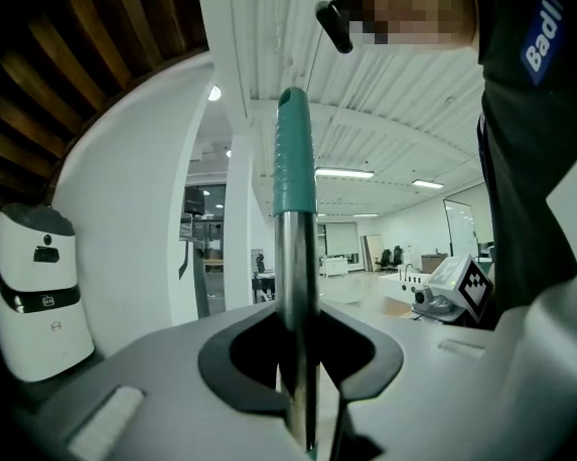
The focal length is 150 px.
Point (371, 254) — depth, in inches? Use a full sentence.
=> Point (371, 254) is at a depth of 223.9 inches.
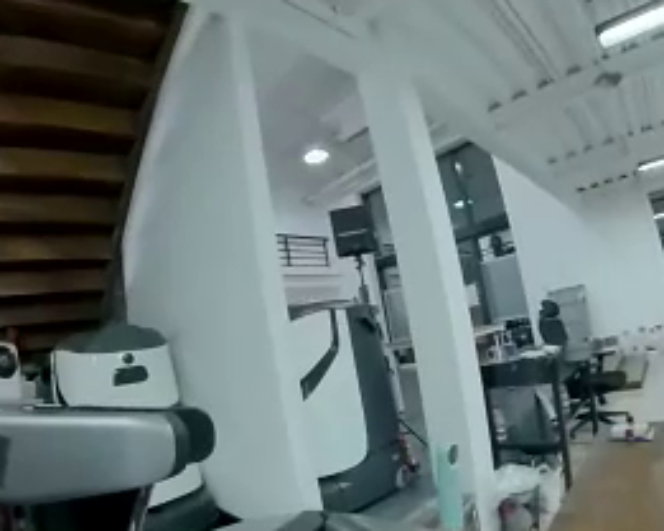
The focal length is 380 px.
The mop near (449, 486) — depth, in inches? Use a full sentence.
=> The mop near (449, 486) is at a depth of 12.8 inches.
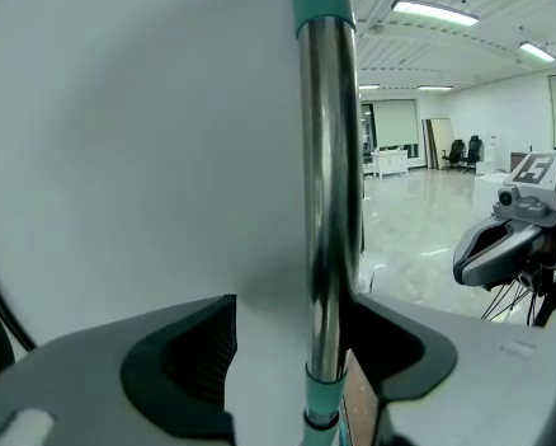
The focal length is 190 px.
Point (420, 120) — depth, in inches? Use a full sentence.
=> Point (420, 120) is at a depth of 166.7 inches.
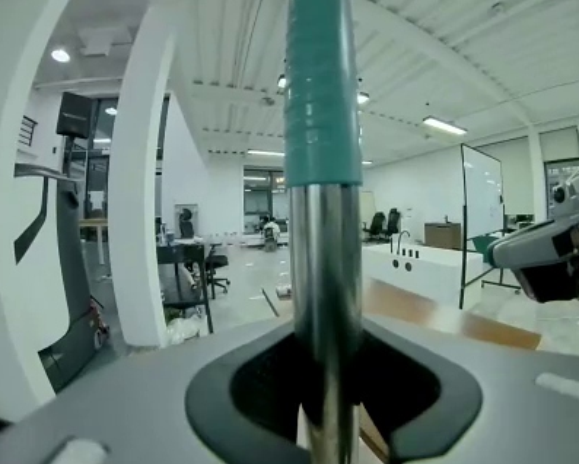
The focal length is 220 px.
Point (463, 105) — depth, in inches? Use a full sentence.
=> Point (463, 105) is at a depth of 101.4 inches.
